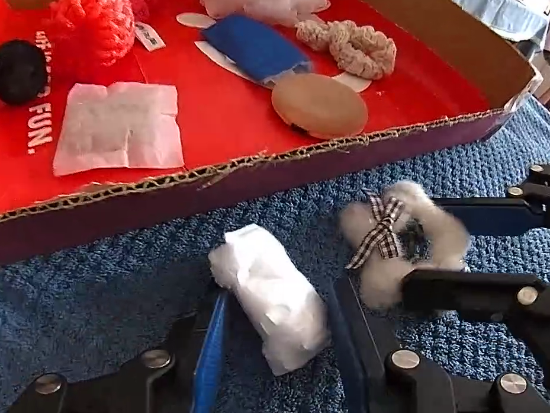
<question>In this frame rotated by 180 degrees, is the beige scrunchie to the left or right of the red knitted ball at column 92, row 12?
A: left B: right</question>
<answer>A</answer>
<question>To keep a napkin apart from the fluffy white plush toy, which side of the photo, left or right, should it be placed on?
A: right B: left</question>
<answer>B</answer>
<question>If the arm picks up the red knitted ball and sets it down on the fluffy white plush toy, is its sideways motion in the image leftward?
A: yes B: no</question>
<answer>B</answer>
